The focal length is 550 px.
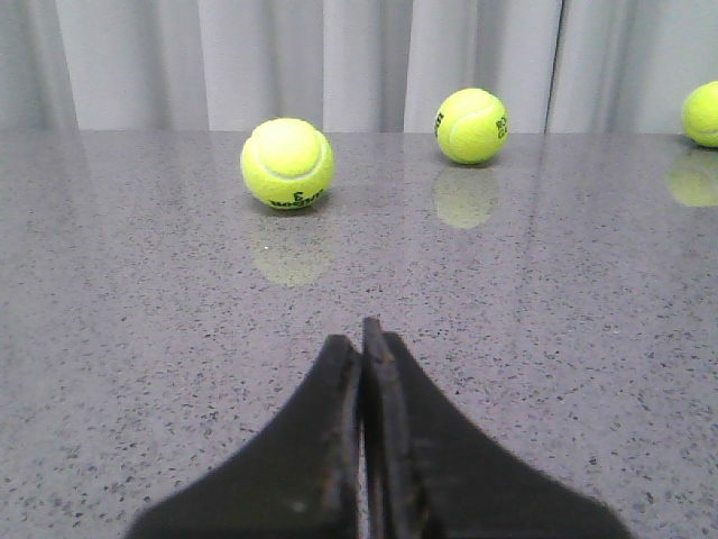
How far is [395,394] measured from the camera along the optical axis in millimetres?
91

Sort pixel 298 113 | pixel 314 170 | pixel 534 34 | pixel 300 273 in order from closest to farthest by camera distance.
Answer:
1. pixel 300 273
2. pixel 314 170
3. pixel 534 34
4. pixel 298 113

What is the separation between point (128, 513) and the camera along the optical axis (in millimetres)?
178

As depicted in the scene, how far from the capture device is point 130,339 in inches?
10.43

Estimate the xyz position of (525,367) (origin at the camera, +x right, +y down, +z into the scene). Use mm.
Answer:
(73, 54, 243)

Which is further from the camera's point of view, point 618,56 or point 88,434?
point 618,56

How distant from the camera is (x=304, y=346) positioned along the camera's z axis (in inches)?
10.20

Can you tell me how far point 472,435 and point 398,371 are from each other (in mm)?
23

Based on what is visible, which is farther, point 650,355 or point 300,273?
point 300,273

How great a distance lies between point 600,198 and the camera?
436 millimetres

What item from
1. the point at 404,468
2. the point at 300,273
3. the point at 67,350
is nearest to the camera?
the point at 404,468

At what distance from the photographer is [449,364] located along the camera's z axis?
246mm

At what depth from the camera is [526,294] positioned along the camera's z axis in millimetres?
300

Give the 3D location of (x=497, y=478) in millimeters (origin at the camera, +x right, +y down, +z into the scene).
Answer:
(17, 28, 67)

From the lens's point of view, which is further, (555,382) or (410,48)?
(410,48)

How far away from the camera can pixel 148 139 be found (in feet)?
2.025

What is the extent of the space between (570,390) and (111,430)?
7.20 inches

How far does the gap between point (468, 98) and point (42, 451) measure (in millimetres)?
414

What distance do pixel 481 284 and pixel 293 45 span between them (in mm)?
421

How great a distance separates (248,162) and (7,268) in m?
0.162

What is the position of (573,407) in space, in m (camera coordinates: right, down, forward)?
(0.085, 0.065, 0.220)

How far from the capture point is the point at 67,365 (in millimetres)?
247

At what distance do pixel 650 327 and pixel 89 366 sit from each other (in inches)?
10.37
